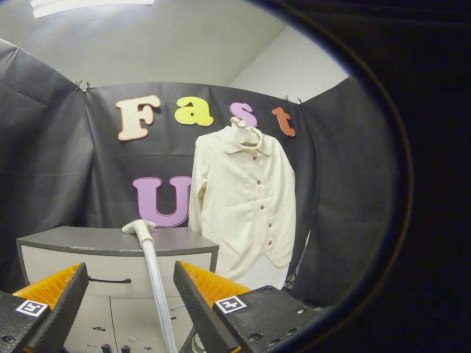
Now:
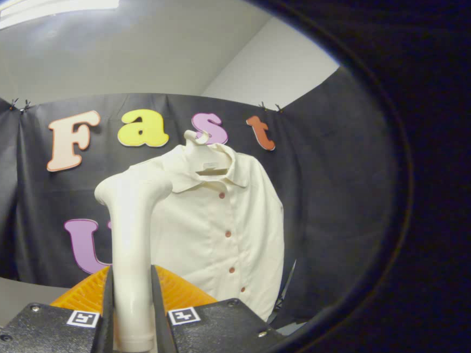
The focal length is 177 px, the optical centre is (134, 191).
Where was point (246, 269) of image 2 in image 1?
[271, 209]
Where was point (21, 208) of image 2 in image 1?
[95, 169]
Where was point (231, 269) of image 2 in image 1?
[262, 207]
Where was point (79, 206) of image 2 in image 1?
[145, 168]
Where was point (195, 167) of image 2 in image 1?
[239, 139]
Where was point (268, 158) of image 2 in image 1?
[289, 143]
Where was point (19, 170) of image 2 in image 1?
[92, 139]
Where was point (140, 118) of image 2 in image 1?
[191, 103]
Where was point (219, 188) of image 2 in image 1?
[253, 153]
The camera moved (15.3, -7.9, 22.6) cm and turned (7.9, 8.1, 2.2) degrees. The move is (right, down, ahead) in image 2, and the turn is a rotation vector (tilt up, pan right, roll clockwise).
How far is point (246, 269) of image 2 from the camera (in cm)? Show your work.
Match in image 1: (271, 209)
Lens distortion: too large to triangulate
Depth by eye ≈ 30.5 cm
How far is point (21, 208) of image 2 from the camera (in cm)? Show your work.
Match in image 1: (95, 169)
Lens distortion: too large to triangulate
Depth by eye ≈ 63.8 cm
